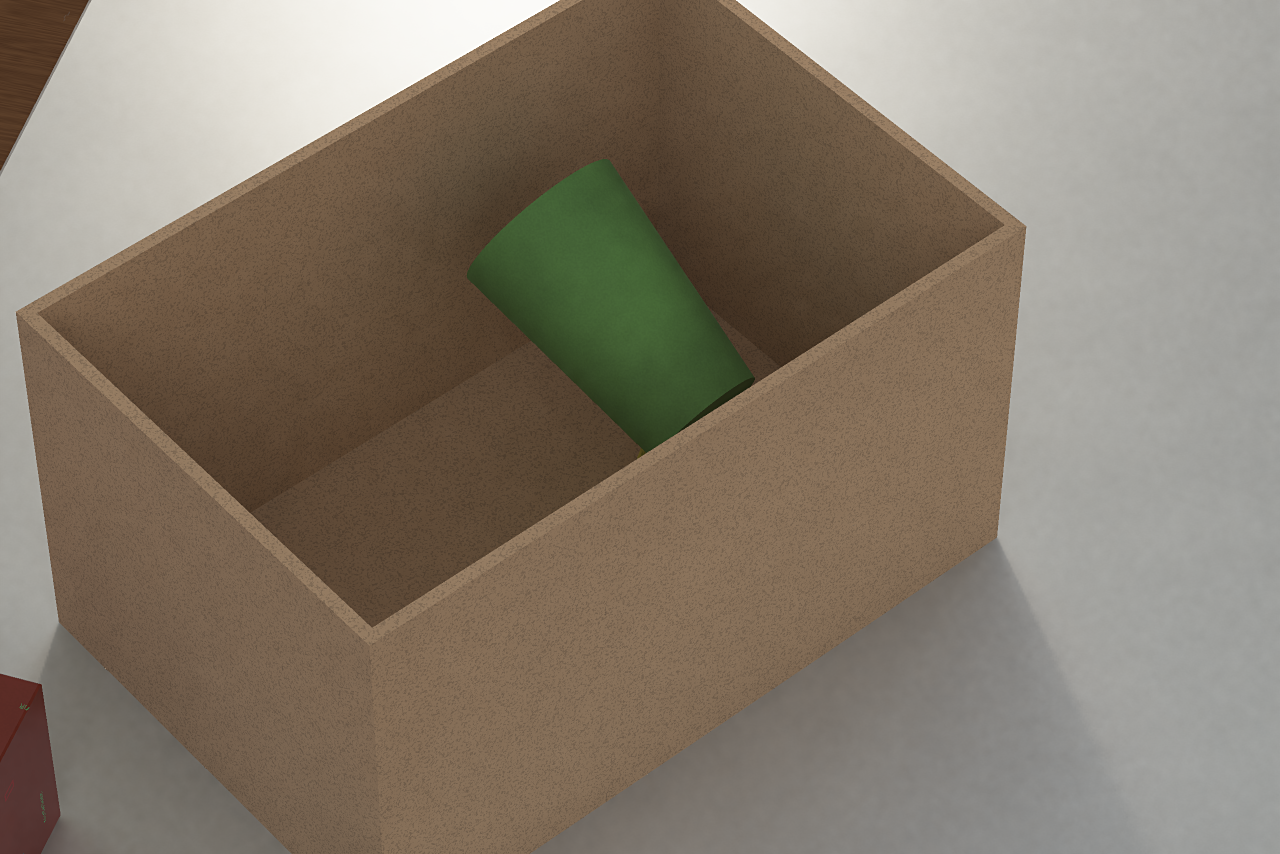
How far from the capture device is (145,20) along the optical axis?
1.964m

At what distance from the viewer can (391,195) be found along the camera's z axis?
1.713 meters

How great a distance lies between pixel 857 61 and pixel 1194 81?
143mm

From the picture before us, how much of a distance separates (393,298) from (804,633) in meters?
0.205

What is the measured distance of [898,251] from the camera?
1710 millimetres

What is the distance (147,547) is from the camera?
162.6 centimetres

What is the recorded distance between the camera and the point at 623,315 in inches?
66.18

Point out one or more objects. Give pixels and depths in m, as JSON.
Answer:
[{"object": "cup", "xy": [611, 306], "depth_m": 1.681}]

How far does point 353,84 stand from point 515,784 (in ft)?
1.372

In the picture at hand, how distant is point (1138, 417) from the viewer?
1811 mm

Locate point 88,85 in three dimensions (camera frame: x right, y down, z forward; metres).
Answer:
(-0.233, -0.144, 1.937)

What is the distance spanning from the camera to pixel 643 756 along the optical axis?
5.513 ft

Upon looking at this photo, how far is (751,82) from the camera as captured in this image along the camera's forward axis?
5.686 ft

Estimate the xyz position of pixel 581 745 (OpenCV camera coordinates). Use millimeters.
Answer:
(-21, 114, 1645)

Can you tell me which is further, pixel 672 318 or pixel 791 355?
pixel 791 355

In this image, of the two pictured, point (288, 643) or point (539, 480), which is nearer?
point (288, 643)

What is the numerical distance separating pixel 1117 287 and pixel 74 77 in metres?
0.449

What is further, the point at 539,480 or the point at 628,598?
the point at 539,480
